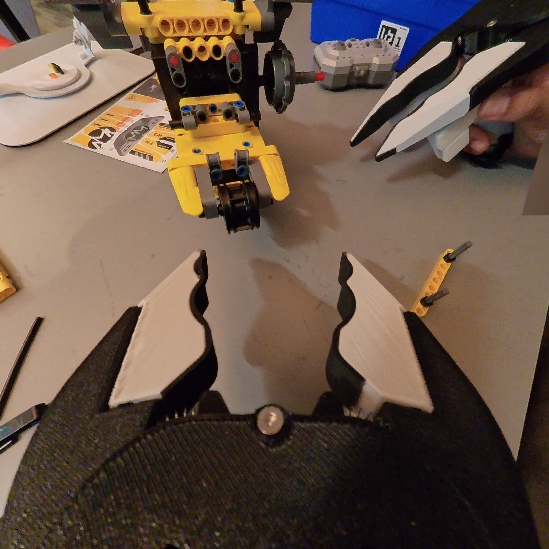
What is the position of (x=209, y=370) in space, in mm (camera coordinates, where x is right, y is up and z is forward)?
(-20, -29, 71)

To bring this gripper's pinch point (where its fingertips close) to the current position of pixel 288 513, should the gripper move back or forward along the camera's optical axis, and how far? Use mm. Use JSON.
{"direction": "back", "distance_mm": 113}

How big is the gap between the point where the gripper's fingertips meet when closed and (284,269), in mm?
42

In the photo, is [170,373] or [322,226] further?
[322,226]

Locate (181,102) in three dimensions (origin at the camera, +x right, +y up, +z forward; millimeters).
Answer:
(-57, 106, 142)

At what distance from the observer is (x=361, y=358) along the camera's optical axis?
71 mm

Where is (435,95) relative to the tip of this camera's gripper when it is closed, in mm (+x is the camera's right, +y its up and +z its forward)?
(121, 120, 20)

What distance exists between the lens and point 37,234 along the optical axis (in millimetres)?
203

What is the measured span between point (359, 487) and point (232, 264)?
0.17 meters

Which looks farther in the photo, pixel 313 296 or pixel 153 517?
pixel 313 296

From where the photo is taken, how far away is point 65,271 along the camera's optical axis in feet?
0.61

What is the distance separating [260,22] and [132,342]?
178mm

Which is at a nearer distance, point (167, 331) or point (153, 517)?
point (153, 517)

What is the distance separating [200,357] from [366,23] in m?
0.48

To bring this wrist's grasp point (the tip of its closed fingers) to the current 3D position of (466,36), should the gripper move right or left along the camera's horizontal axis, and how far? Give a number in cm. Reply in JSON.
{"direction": "right", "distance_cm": 15.3}

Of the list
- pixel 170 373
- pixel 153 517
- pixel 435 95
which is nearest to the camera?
pixel 153 517

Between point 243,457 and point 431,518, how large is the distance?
3.4 centimetres

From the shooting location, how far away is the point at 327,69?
0.29m

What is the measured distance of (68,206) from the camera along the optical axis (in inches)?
8.58

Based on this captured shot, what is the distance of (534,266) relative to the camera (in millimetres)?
195

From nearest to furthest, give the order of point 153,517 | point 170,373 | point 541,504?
point 153,517
point 170,373
point 541,504

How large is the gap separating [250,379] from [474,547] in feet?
0.42

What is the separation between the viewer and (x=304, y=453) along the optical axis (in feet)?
0.15

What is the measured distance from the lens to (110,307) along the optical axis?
0.17 metres

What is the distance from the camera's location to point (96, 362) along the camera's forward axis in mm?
68

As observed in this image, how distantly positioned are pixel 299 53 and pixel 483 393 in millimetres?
487

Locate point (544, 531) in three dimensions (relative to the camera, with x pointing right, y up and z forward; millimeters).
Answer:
(140, -133, 119)
